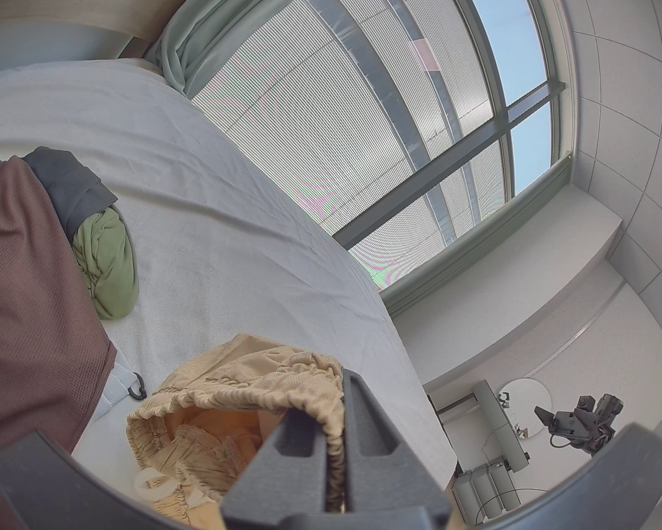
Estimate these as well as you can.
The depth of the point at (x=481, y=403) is 1.62m.
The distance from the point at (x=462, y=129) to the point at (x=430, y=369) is 2.06m.
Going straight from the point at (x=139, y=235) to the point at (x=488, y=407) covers 2.66m.
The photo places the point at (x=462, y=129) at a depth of 1.27m.
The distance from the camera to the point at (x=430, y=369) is 1.83m.
